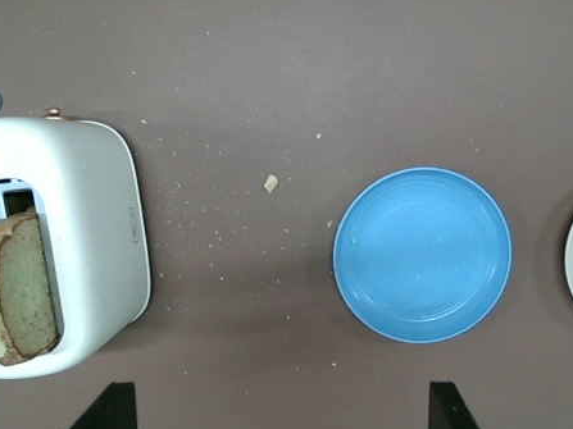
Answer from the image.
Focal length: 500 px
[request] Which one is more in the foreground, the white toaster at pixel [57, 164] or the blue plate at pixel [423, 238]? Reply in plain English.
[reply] The white toaster, it seems.
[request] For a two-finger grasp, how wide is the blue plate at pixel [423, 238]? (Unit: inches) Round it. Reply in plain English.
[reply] About 8 in, judging by the image.
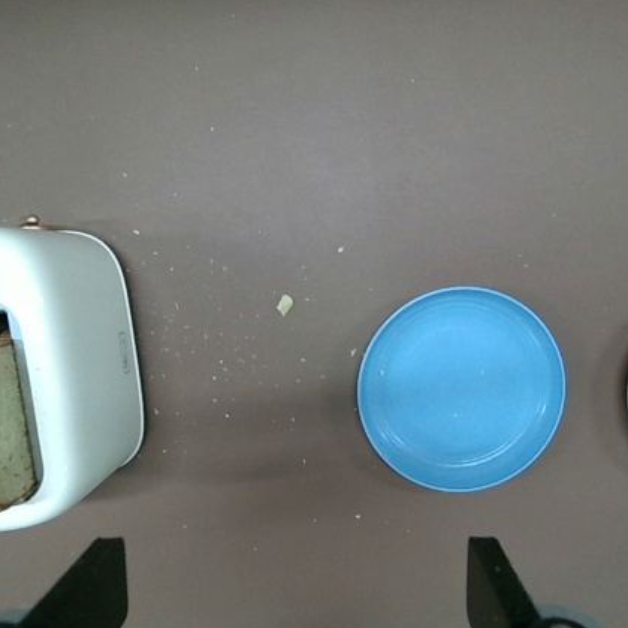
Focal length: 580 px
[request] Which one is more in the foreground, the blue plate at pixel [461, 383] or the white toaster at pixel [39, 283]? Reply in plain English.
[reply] The white toaster, it seems.
